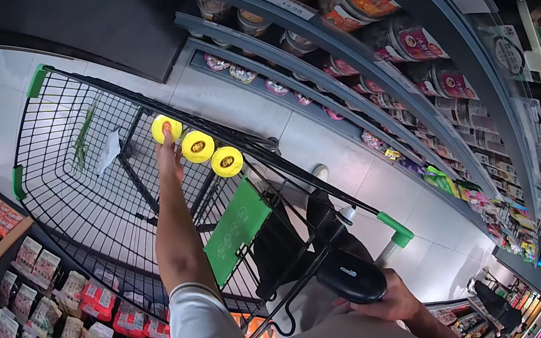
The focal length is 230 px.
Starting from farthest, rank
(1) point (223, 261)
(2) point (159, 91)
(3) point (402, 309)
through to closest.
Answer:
1. (2) point (159, 91)
2. (1) point (223, 261)
3. (3) point (402, 309)

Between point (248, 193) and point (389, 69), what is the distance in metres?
0.429

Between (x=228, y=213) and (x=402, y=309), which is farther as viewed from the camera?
(x=228, y=213)

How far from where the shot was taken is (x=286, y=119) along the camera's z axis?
1.172 meters

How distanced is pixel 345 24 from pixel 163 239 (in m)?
0.450

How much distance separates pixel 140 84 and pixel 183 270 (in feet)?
3.284

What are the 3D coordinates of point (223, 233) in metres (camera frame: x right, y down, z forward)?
(-0.131, 0.173, 0.599)

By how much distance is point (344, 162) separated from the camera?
4.421ft

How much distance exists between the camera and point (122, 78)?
36.46 inches

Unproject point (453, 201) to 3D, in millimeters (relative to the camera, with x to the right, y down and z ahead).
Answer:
(1666, 256, 1573)

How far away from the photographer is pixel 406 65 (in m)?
0.331

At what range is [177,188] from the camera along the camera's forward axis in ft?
1.586

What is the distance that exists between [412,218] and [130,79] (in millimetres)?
2155

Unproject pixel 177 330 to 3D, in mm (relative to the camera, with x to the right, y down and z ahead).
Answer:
(-121, 196, 214)

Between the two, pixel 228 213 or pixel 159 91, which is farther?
pixel 159 91

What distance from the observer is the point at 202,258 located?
0.346 m

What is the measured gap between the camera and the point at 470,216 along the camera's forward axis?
1.732 meters

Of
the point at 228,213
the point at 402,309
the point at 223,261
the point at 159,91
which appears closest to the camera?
the point at 402,309

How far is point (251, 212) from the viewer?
53.5cm

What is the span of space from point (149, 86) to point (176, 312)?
3.450 feet

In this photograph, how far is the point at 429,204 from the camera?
1.546 meters

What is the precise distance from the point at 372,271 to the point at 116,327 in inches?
51.55
